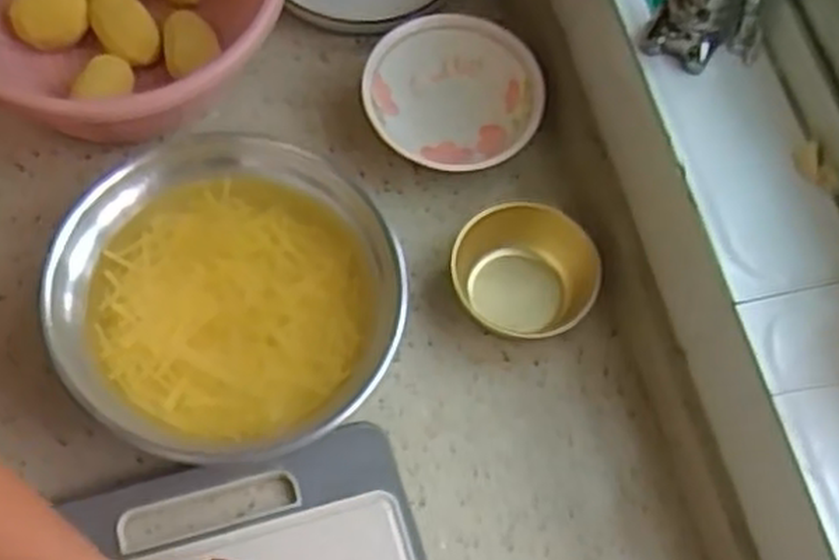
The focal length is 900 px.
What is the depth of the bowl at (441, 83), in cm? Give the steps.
Endpoints: (360, 93), (545, 93)
True size ≈ 16.0 cm
Size in the image = 545 − 360 = 185 px
Depth = focal length × true size ÷ size in the image = 900 × 16.0 ÷ 185 = 77.8 cm
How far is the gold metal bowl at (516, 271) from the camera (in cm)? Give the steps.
Endpoints: (450, 271), (602, 271)
True size ≈ 12.3 cm
Size in the image = 602 − 450 = 152 px
Depth = focal length × true size ÷ size in the image = 900 × 12.3 ÷ 152 = 72.8 cm
